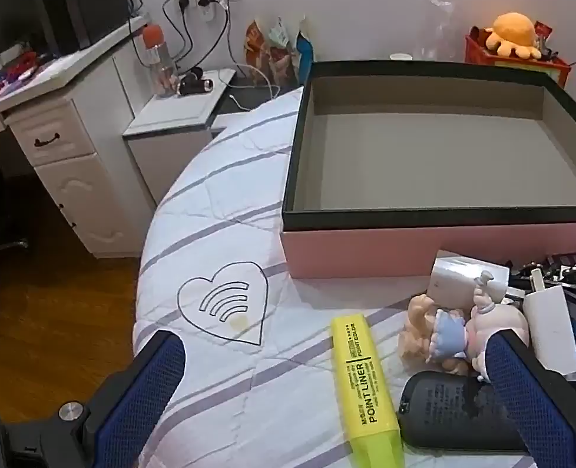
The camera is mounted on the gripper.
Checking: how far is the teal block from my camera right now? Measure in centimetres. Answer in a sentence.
I'd need a view that shows the teal block, and this one doesn't.
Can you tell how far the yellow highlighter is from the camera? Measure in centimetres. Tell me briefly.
Maybe 17.0 cm.
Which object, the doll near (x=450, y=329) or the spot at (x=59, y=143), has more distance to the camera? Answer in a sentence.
The spot at (x=59, y=143) is the farther one.
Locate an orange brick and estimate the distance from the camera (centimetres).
This image doesn't seem to have an orange brick in it.
